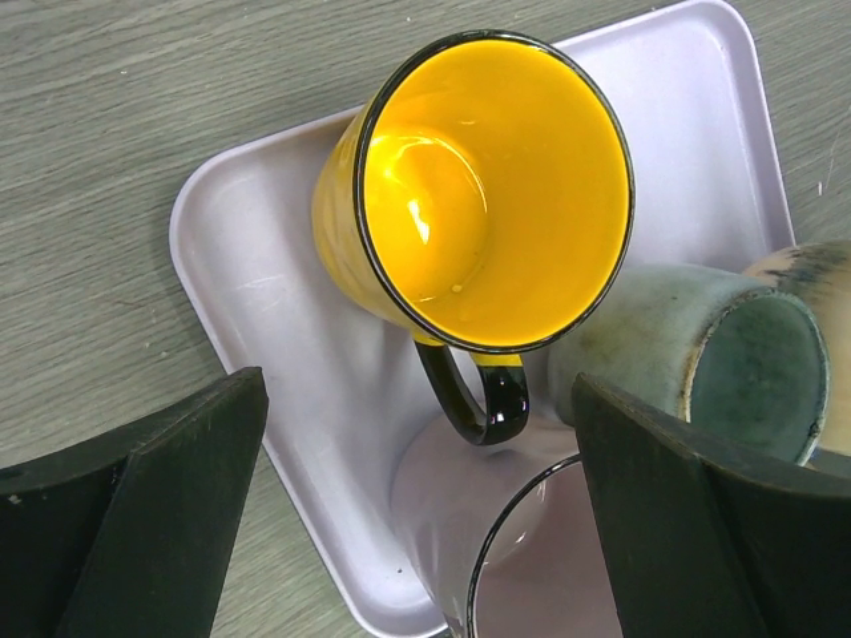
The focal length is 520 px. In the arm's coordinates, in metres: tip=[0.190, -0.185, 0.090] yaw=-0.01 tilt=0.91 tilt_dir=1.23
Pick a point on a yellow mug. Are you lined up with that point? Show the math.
Yellow mug: at (474, 198)
Where the gripper would land if lowered vertically: (351, 354)
Error right in the image ≈ 0.049 m
Error up in the image ≈ 0.065 m
Image right, in the arm's axes = (cos(yaw), sin(yaw)) = (cos(-0.01), sin(-0.01)) = (1.000, -0.010)
Image up, in the arm's axes = (-sin(yaw), cos(yaw)) = (0.010, 1.000)
Move = error right * image right + error up * image up = 0.049 * (1.000, -0.010) + 0.065 * (0.010, 1.000) = (0.050, 0.065) m
Target = tip + move = (0.190, -0.185) + (0.050, 0.065) = (0.240, -0.120) m
Distance to move = sqrt(0.050^2 + 0.065^2) = 0.082 m
Lined up (within 0.02 m)? 0.082 >= 0.02, so no
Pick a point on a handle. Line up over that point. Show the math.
Handle: at (488, 425)
Where the gripper would land if lowered vertically: (351, 354)
Error right in the image ≈ 0.024 m
Error up in the image ≈ -0.016 m
Image right, in the arm's axes = (cos(yaw), sin(yaw)) = (cos(-0.01), sin(-0.01)) = (1.000, -0.010)
Image up, in the arm's axes = (-sin(yaw), cos(yaw)) = (0.010, 1.000)
Move = error right * image right + error up * image up = 0.024 * (1.000, -0.010) + (-0.016) * (0.010, 1.000) = (0.024, -0.016) m
Target = tip + move = (0.190, -0.185) + (0.024, -0.016) = (0.214, -0.201) m
Distance to move = sqrt(0.024^2 + (-0.016)^2) = 0.029 m
Lined up to begin with (within 0.02 m)? 0.029 >= 0.02, so no
